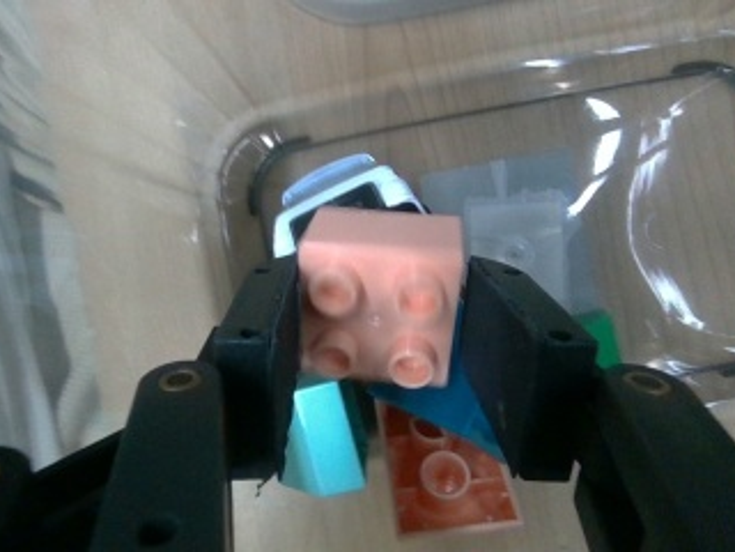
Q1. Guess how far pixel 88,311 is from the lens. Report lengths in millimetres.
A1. 175mm

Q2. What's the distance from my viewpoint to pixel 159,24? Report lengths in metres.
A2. 0.171m

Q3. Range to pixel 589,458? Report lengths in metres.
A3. 0.072m

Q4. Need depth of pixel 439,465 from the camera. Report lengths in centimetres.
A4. 13.8cm

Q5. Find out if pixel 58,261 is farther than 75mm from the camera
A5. yes

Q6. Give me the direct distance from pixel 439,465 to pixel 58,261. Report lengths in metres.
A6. 0.149m

